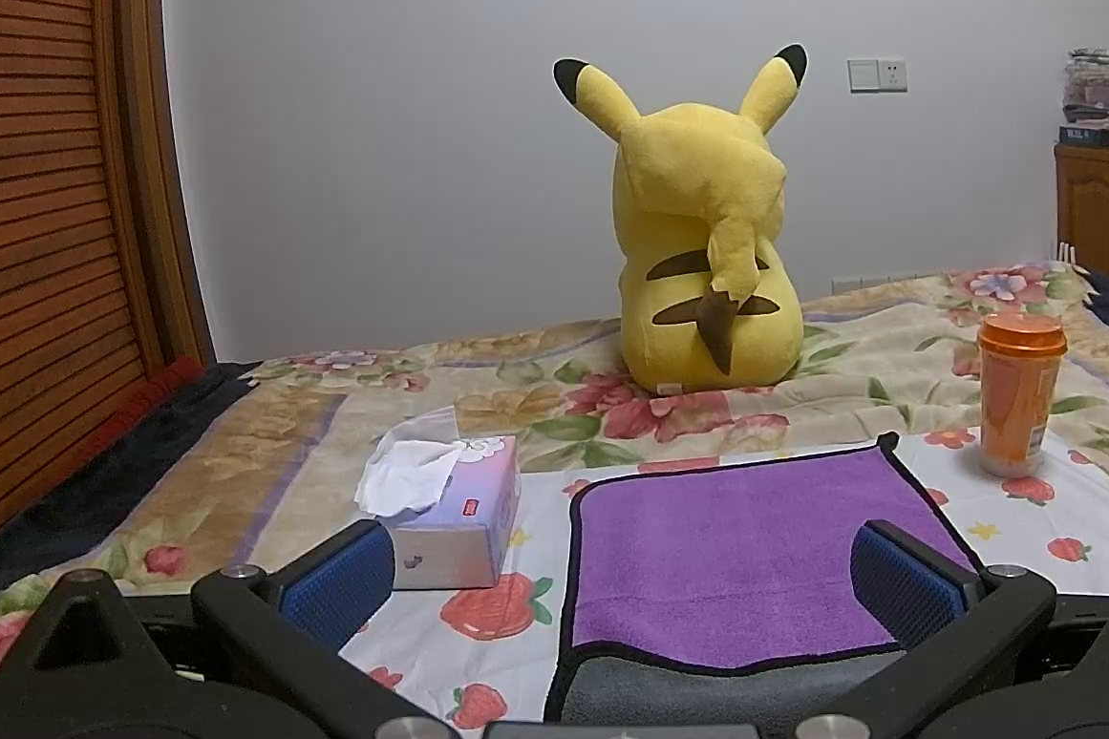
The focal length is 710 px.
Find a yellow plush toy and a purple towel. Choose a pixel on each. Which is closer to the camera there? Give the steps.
Yellow plush toy: pixel (708, 298), depth: about 81.3 cm
Purple towel: pixel (718, 569), depth: about 48.7 cm
Depths: 48.7 < 81.3
Answer: purple towel
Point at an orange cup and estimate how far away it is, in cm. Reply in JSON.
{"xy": [1021, 345], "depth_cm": 52.0}
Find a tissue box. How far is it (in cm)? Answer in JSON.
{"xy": [454, 543], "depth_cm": 48.1}
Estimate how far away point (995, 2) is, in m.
1.657
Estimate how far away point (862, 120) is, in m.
1.776
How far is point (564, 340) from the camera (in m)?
1.101
